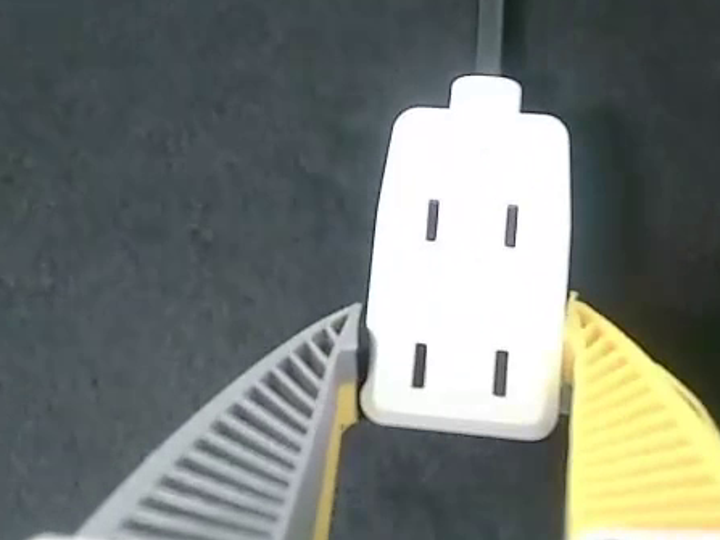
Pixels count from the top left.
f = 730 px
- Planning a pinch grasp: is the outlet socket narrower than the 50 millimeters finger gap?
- Yes.
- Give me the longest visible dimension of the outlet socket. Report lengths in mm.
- 51 millimeters.
